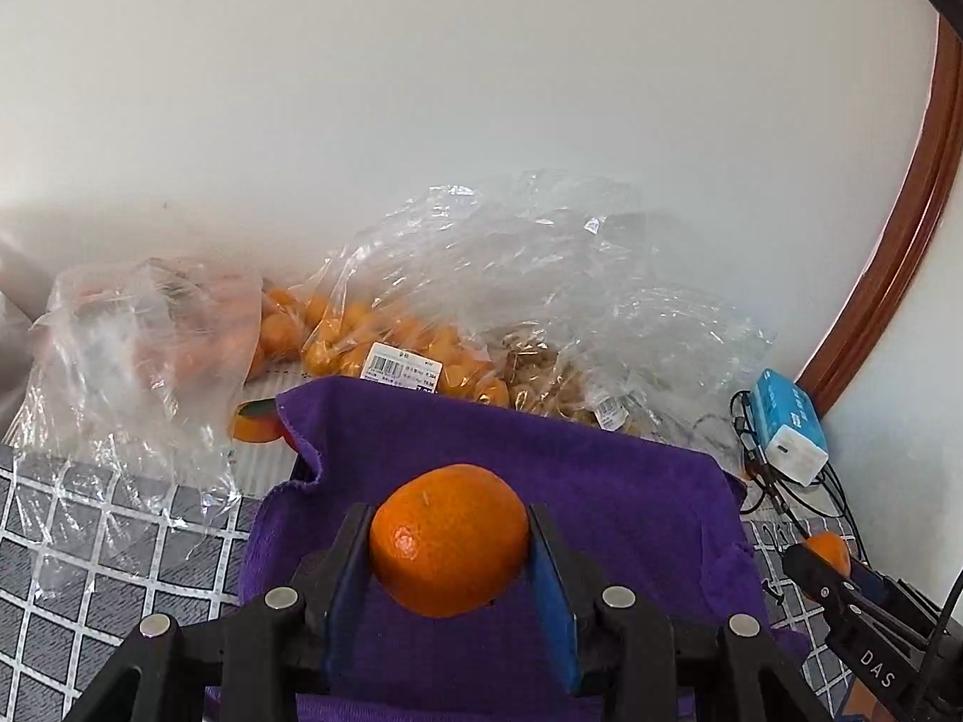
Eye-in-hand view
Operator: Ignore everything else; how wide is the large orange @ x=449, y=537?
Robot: 4.0 centimetres
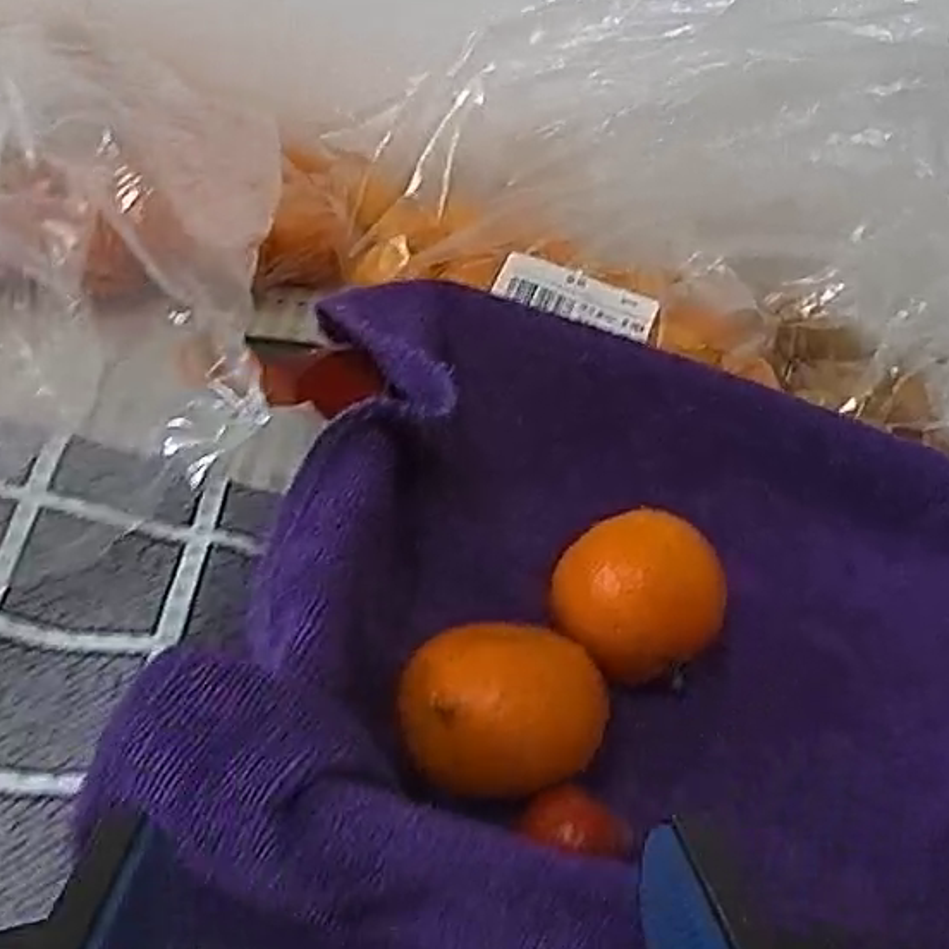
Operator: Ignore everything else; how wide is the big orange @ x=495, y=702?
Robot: 4.1 centimetres
